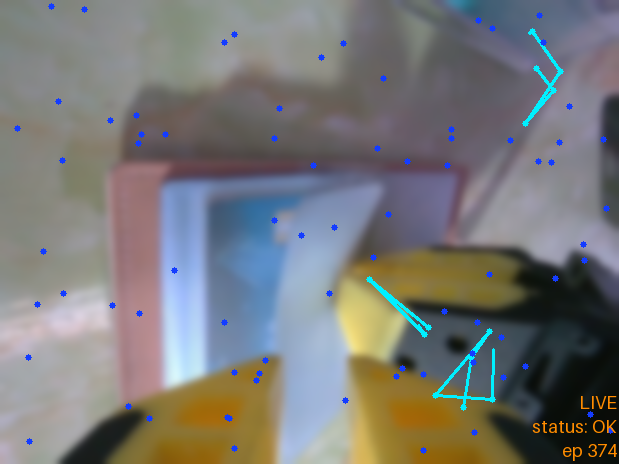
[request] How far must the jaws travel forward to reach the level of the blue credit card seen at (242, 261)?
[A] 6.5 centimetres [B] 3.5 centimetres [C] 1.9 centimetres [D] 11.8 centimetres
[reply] [B]
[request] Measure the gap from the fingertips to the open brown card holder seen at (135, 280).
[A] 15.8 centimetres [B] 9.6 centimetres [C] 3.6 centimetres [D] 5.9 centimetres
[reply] [D]
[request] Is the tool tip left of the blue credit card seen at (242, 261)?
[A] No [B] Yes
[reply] [A]
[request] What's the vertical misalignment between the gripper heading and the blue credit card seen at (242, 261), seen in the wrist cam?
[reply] 0.3 centimetres up
